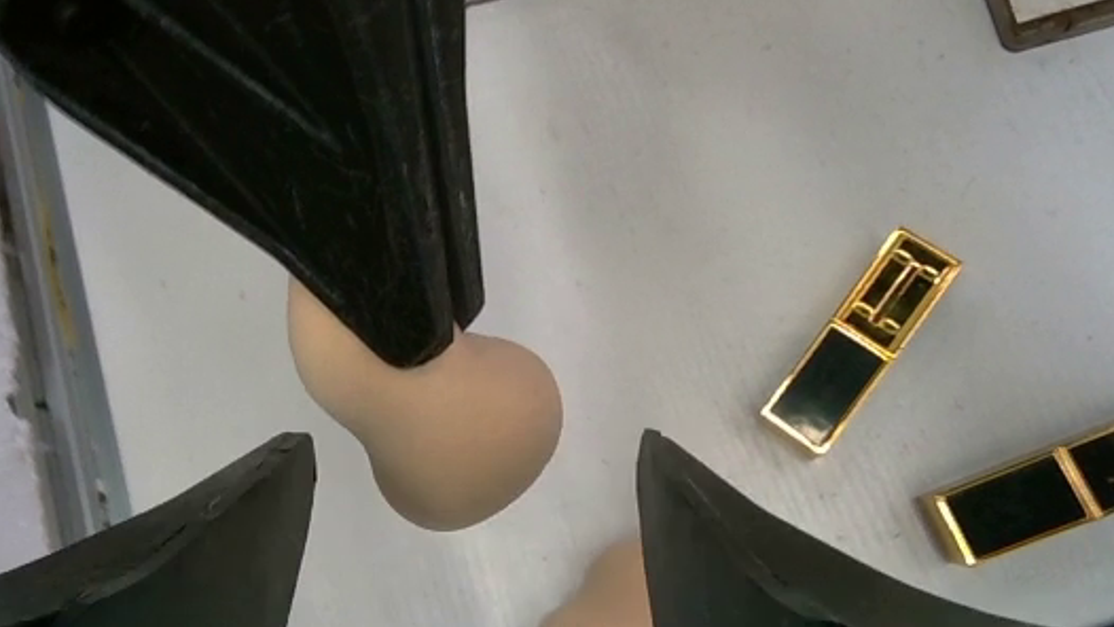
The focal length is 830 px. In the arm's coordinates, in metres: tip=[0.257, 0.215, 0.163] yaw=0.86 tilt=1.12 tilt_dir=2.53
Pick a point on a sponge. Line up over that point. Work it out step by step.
Sponge: pixel (445, 420)
Where the gripper would land: (474, 456)
Offset right in the image ≈ -0.001 m
Offset up in the image ≈ 0.004 m
Image right, in the arm's axes = (cos(yaw), sin(yaw)) = (cos(0.86), sin(0.86)) = (0.652, 0.758)
Image up, in the arm's axes = (-sin(yaw), cos(yaw)) = (-0.758, 0.652)
Move = offset right × image right + offset up × image up = -0.001 × (0.652, 0.758) + 0.004 × (-0.758, 0.652) = (-0.004, 0.002) m
Target = tip + move = (0.257, 0.215) + (-0.004, 0.002) = (0.253, 0.217) m
Length of the move = √((-0.004)² + 0.002²) = 0.004 m
Lined up before moving (within 0.02 m)? 0.004 < 0.02, so yes
